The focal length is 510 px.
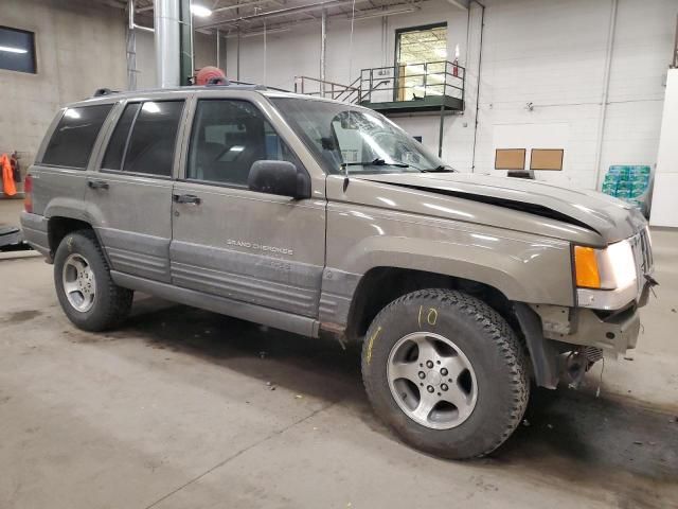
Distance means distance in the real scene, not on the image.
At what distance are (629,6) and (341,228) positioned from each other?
50.0ft

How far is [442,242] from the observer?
7.97 feet

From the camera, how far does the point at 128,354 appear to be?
381 cm

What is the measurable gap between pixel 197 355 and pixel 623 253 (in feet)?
9.50

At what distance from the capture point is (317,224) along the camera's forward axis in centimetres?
282

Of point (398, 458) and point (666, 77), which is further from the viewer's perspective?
point (666, 77)

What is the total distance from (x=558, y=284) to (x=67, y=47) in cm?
1988

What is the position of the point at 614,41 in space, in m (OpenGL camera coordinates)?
(7.65, 5.89, -14.23)

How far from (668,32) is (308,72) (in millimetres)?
11962

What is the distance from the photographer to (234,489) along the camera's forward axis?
7.39 ft

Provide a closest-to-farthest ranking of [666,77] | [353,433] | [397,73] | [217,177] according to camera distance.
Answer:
[353,433] < [217,177] < [666,77] < [397,73]

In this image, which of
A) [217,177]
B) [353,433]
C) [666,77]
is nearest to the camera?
[353,433]

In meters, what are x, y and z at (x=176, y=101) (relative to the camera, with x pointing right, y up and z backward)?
(-1.14, 1.07, -3.60)

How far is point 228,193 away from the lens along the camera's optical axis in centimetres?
318

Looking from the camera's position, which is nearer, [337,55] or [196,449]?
[196,449]

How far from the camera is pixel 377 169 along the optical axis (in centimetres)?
310

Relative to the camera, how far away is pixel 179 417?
9.44 feet

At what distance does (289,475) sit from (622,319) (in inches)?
65.7

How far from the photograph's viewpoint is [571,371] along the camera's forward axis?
252 centimetres

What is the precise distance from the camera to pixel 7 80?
16.3m

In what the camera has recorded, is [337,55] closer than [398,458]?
No

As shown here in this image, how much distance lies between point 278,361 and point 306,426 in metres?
1.01

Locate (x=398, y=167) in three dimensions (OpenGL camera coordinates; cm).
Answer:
(38, 56, -327)
